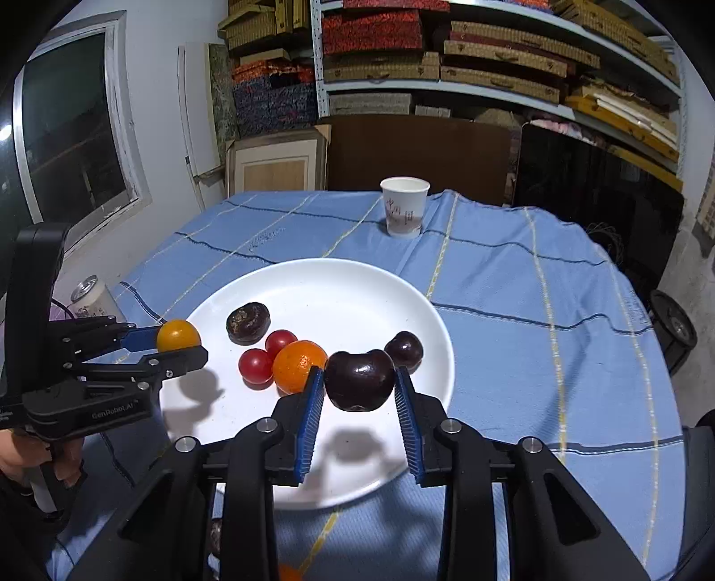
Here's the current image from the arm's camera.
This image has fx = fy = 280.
quick q: the dark cherry at pixel column 359, row 380 under 2 in from the cam? (Y/N)
Answer: N
What's the depth to the spot at pixel column 243, row 89? I need it in inches. Number only.
Answer: 44.2
Camera distance of the spot at pixel column 579, row 216? I need it in inches. Number only.
Answer: 33.5
Distance of the dark cherry at pixel column 359, row 380 relative to the spot at pixel column 300, row 278? I need it in inches. Number only.
Answer: 8.3
Are the camera and the spot at pixel column 539, row 165 separated by more than 54 in? (Y/N)
Answer: N
